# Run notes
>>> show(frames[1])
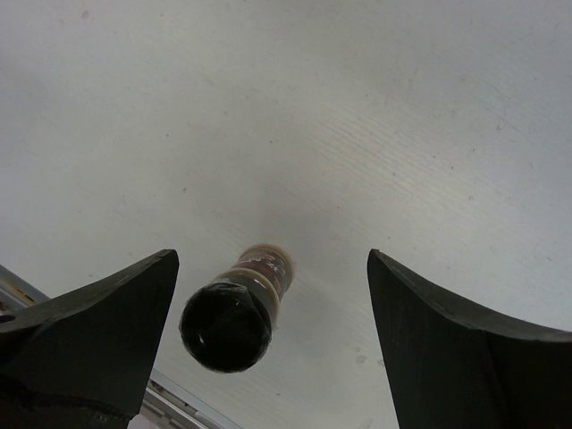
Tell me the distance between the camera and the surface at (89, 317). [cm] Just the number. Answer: 8.5
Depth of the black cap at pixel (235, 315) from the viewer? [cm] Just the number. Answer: 14.8
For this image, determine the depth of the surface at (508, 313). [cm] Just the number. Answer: 23.7
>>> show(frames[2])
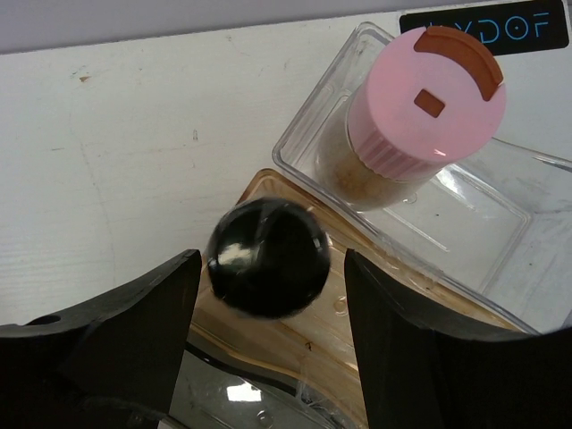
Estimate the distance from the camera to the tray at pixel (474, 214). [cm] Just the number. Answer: 22.4
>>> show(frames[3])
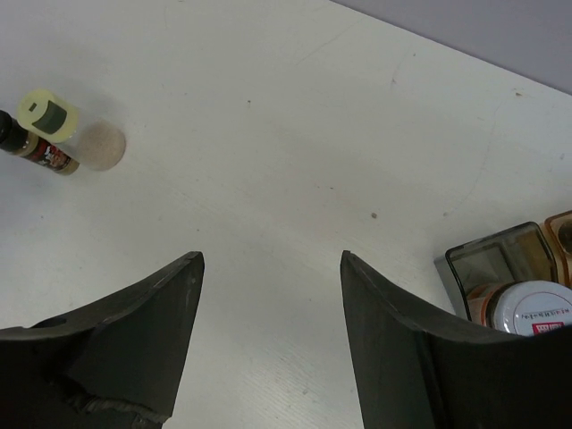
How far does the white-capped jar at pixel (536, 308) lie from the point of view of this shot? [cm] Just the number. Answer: 24.9
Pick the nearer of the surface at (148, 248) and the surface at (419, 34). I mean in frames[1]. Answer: surface at (419, 34)
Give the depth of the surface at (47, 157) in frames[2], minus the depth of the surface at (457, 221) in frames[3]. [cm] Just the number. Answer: -14.5
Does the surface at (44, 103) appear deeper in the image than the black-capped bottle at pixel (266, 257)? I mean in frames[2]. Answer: yes
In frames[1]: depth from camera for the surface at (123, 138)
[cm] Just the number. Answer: 25.4
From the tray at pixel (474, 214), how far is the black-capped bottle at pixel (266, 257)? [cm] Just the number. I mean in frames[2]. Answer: 17.0
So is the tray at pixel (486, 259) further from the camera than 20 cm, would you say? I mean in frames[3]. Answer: yes
